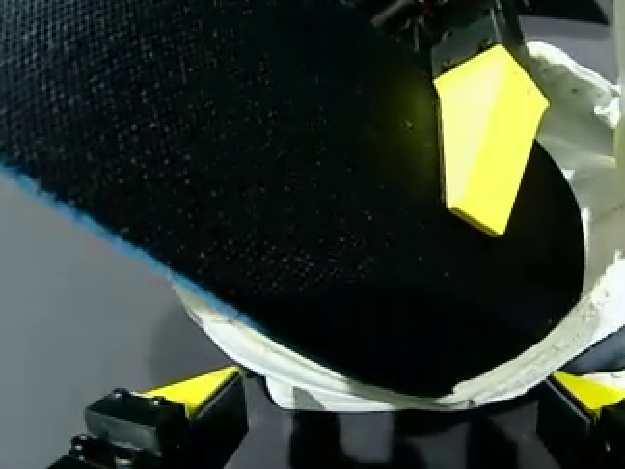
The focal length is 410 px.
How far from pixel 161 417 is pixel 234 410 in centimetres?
3.6

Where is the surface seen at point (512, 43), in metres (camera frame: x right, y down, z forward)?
(0.046, -0.047, 0.082)

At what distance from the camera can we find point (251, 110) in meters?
0.060

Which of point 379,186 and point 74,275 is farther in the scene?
point 74,275

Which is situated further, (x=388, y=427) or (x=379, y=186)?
(x=388, y=427)

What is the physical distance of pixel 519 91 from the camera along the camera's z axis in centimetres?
8.0

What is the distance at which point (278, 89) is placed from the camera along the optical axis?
0.204ft

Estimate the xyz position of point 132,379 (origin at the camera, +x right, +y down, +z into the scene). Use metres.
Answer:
(-0.106, 0.079, 0.205)

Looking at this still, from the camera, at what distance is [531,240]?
0.098m

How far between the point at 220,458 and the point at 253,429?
0.090m

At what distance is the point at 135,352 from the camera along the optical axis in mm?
211

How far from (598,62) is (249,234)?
301mm

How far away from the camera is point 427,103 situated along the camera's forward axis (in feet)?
0.272

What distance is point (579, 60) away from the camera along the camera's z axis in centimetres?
23.1

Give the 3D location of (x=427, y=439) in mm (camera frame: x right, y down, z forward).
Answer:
(46, 89, 157)

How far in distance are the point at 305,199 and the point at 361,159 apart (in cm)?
1.4

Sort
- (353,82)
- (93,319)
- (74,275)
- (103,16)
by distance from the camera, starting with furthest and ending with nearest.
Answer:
(74,275) > (93,319) > (353,82) > (103,16)

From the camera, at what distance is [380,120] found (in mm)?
74

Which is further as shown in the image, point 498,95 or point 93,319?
point 93,319

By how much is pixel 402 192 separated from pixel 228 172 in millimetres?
33

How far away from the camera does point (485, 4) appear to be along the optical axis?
0.297 feet

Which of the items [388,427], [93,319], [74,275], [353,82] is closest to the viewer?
[353,82]
